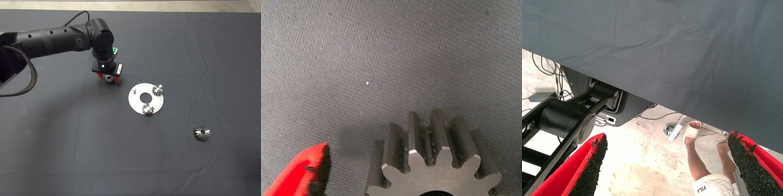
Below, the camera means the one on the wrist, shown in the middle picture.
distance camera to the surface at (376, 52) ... 9.5 cm
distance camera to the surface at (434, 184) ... 7.8 cm
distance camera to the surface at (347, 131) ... 10.6 cm
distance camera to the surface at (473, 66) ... 9.5 cm
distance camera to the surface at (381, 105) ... 10.2 cm
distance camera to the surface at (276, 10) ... 9.1 cm
